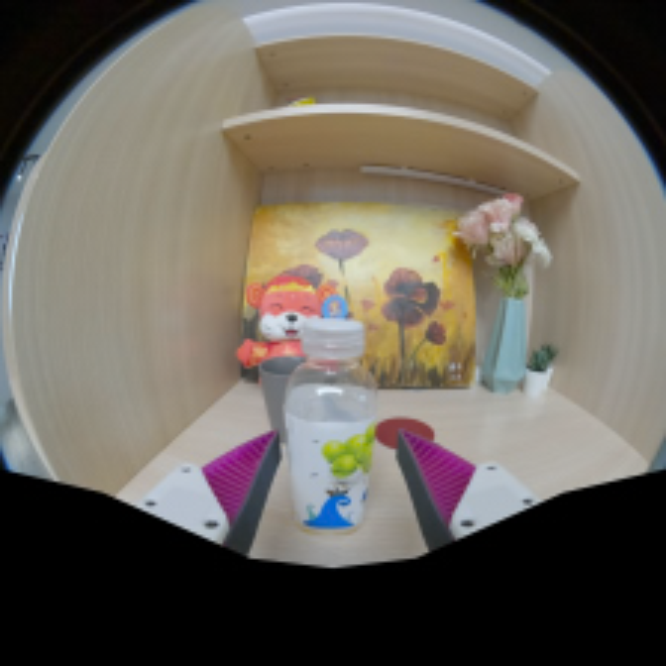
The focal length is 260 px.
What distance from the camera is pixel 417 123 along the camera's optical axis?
0.311 metres

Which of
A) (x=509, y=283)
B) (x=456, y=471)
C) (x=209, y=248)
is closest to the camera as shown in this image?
(x=456, y=471)

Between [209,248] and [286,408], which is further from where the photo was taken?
[209,248]

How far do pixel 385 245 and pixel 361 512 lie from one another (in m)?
0.487

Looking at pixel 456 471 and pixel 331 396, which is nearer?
pixel 456 471

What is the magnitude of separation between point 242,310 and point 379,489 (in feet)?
1.474

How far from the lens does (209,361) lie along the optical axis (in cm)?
41.2

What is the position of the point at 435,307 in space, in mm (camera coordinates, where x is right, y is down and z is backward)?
(210, -50, -509)

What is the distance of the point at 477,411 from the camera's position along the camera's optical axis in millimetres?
404

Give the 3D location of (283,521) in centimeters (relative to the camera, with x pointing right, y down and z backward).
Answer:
(-4.6, 17.5, -18.9)

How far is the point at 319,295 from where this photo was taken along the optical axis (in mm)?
478

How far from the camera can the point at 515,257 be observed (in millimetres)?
413

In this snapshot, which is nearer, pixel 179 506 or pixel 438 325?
pixel 179 506

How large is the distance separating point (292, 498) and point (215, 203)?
1.440ft

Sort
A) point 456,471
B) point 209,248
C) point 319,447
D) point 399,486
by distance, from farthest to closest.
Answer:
point 209,248
point 399,486
point 319,447
point 456,471

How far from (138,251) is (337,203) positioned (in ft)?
1.436

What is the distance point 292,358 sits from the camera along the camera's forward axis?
1.210 feet

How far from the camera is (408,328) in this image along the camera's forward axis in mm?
510

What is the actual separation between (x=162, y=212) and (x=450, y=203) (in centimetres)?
60.9

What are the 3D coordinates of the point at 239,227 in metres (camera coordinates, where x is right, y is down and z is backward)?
(-0.196, -0.218, -0.486)

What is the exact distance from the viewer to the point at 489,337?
57.6cm

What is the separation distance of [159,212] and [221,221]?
0.177 meters

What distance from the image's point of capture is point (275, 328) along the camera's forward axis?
41.7 centimetres
